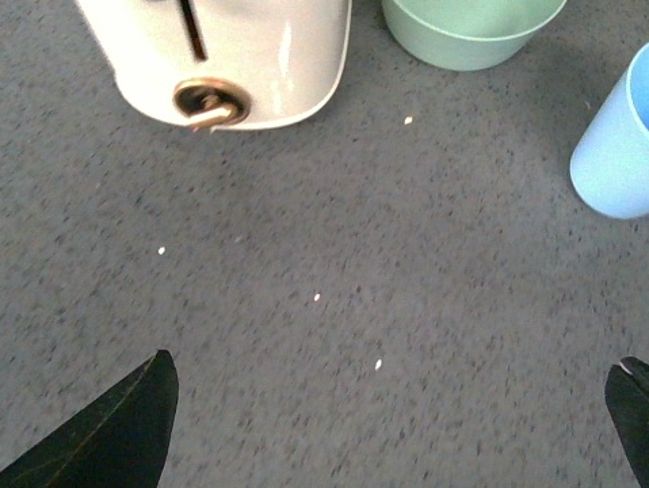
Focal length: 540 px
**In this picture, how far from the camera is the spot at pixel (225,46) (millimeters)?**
Roughly 247 mm from the viewpoint.

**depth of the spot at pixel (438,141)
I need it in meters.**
Estimated at 0.335 m.

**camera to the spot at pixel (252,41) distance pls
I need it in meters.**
The depth is 0.245 m.

